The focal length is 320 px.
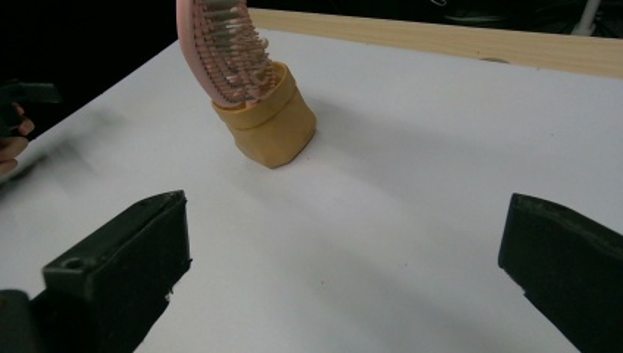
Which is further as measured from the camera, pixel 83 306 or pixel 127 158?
pixel 127 158

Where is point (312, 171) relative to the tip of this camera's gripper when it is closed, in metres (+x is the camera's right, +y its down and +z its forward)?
(-0.008, -0.011, 0.194)

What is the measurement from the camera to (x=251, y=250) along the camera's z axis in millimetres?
269

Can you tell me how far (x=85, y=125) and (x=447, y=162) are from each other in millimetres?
529

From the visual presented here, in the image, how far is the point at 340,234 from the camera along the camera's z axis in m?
0.255

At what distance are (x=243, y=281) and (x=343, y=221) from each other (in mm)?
93

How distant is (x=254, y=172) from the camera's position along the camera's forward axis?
1.076ft

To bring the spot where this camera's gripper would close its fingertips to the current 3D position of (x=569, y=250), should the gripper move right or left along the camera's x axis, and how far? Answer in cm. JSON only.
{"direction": "right", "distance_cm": 4.7}

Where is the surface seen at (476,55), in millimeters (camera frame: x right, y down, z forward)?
(199, -145, 381)

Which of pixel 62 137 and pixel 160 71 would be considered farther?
pixel 160 71

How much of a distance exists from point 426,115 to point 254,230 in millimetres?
196

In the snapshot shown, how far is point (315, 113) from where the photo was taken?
0.360m

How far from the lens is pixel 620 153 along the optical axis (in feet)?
0.764

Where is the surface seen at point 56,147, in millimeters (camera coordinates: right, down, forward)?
(-387, -43, 482)

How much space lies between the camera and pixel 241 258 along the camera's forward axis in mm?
267

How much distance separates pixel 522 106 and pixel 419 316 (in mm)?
211

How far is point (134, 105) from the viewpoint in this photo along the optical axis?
499 millimetres

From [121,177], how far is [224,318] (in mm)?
247

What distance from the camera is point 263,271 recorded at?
0.832ft

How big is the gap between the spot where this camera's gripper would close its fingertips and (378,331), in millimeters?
135

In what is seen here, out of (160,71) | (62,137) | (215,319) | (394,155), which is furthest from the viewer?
(160,71)

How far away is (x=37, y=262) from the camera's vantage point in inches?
13.15

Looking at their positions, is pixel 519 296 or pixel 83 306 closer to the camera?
pixel 83 306

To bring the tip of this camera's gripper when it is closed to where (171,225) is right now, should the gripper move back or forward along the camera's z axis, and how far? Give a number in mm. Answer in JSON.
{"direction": "back", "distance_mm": 35}

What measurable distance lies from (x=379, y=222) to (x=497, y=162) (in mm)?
108

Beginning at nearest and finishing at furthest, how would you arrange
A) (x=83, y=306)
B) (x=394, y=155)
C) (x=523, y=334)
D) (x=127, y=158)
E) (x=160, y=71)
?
1. (x=83, y=306)
2. (x=523, y=334)
3. (x=394, y=155)
4. (x=127, y=158)
5. (x=160, y=71)

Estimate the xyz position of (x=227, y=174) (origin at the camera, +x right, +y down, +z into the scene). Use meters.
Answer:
(-0.089, -0.002, 0.338)
